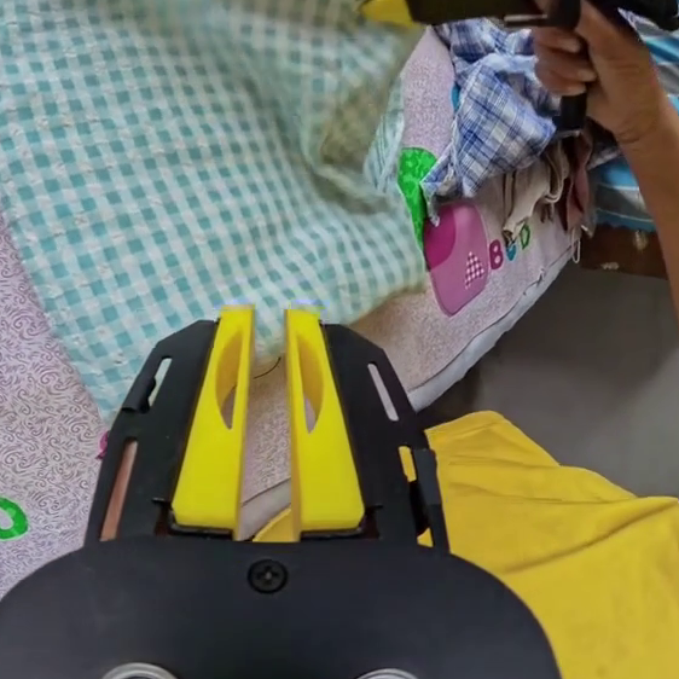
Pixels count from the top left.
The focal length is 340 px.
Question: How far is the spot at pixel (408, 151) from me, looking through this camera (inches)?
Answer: 13.4in.

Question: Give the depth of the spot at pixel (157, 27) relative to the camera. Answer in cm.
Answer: Approximately 13.9cm.

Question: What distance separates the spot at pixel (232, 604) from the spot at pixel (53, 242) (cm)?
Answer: Best guess: 19.1cm.

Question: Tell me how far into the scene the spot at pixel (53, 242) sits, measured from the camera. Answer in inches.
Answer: Close to 5.3in.

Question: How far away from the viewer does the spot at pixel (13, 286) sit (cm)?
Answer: Around 14.6cm.

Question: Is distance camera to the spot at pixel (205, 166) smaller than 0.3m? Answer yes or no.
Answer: Yes.

